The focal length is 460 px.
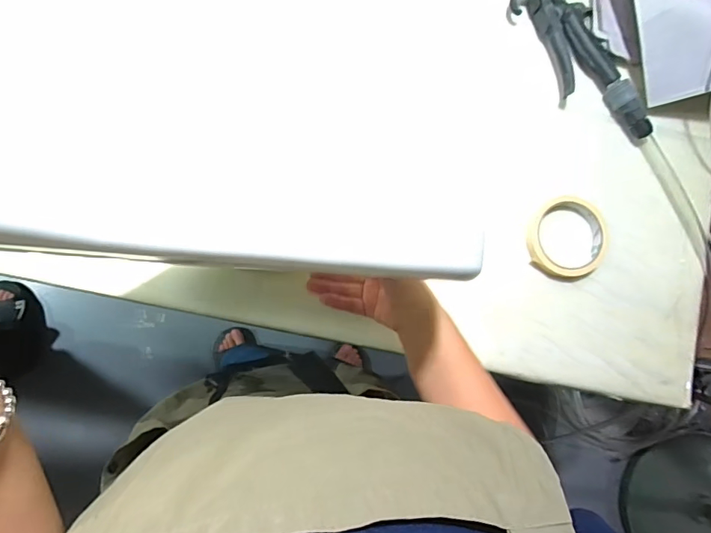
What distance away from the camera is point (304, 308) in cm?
51.9

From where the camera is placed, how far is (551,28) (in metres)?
0.57

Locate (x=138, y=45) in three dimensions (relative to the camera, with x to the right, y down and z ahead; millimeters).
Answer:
(-261, -263, 541)

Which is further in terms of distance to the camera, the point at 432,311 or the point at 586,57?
the point at 586,57

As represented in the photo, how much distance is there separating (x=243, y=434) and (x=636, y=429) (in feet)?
4.39

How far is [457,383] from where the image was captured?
39.4 cm

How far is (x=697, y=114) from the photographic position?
57.4 cm

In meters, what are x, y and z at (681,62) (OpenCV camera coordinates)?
(0.376, -0.235, 0.554)

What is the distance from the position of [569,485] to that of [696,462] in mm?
389

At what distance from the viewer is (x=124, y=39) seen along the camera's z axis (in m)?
0.54

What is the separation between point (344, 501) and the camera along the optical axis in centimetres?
18.6

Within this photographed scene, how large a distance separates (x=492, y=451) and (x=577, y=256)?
1.303ft

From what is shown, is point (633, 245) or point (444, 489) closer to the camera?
point (444, 489)

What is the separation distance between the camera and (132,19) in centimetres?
54.0

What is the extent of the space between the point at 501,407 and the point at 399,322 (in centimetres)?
11.4

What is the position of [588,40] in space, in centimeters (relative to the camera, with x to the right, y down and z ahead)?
(28.1, -27.3, 57.6)

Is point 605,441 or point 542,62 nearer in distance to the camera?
point 542,62

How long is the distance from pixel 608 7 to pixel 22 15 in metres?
0.69

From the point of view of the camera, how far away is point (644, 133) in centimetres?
57.7

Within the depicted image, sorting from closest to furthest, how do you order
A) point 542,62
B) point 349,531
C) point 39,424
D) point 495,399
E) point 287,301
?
point 349,531 < point 495,399 < point 287,301 < point 542,62 < point 39,424

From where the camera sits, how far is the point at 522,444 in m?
0.23

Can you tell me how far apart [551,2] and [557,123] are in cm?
14.0

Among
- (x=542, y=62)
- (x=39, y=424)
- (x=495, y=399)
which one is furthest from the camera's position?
(x=39, y=424)
